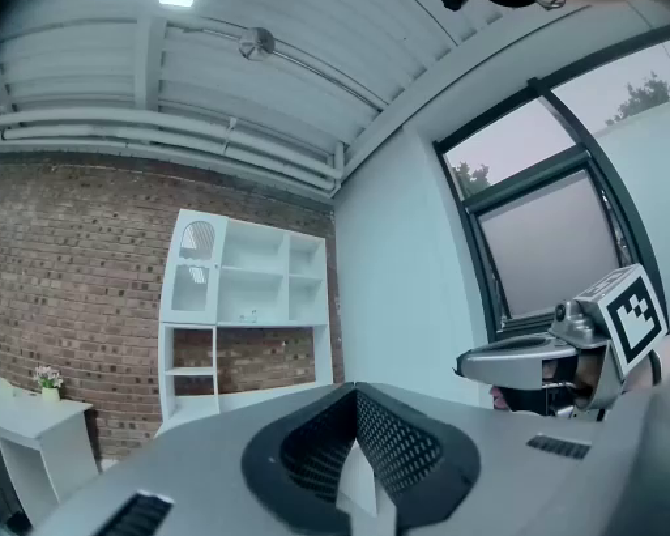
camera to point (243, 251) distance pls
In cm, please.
Roughly 138 centimeters.
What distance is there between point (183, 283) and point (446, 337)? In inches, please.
Roughly 57 inches in a straight line.
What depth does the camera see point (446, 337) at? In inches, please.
About 36 inches from the camera.
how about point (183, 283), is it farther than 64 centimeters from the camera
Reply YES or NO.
YES
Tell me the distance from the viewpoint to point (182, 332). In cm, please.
Approximately 108 centimeters.
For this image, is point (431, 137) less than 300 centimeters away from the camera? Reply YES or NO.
YES
